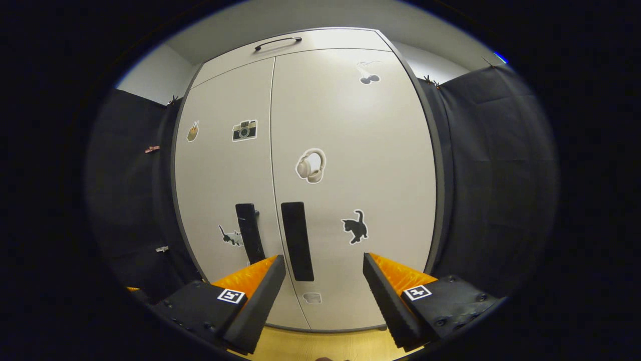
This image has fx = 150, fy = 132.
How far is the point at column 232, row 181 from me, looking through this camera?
Roughly 20.6 centimeters from the viewpoint.
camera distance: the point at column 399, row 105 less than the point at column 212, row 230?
Yes.
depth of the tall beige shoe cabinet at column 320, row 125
Roughly 19.2 centimeters from the viewpoint.
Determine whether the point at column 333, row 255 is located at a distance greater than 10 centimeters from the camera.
Yes.
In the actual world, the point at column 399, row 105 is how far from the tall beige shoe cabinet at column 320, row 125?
roughly 14.0 centimeters
